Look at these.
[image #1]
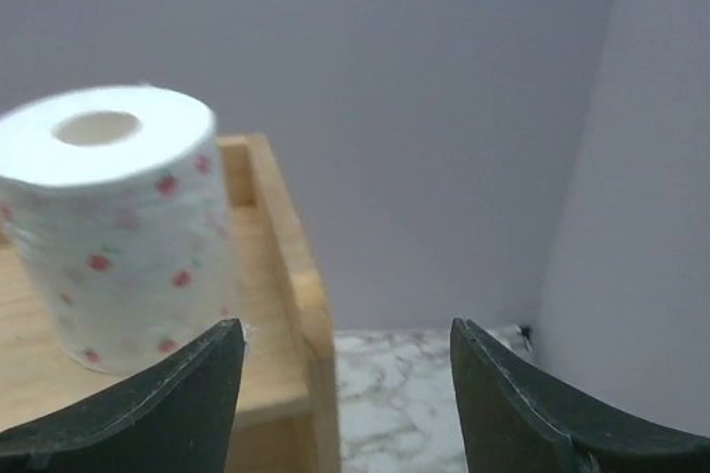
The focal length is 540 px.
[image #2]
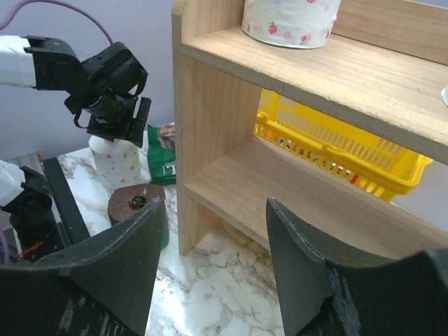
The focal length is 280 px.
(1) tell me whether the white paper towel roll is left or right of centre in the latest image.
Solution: Right
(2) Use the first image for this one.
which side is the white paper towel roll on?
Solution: Left
